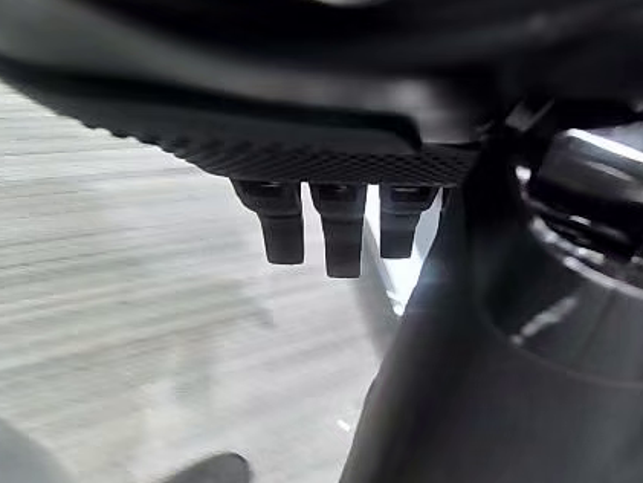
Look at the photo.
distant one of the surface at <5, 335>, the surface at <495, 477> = surface at <5, 335>
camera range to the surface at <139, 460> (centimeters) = 52.3
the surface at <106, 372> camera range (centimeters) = 55.5
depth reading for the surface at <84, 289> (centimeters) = 59.1
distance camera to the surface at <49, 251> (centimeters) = 60.3
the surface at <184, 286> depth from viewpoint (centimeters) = 61.6
